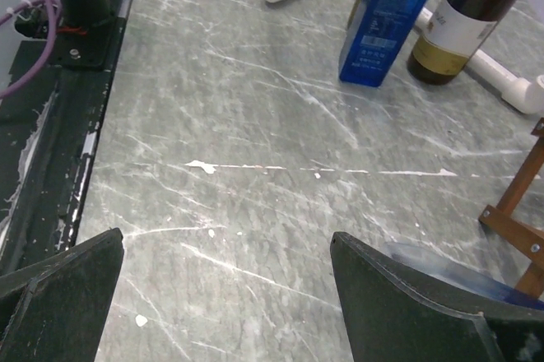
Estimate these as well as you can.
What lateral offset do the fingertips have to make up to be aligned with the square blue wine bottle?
0.175 meters to the right
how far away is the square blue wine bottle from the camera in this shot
0.416 meters
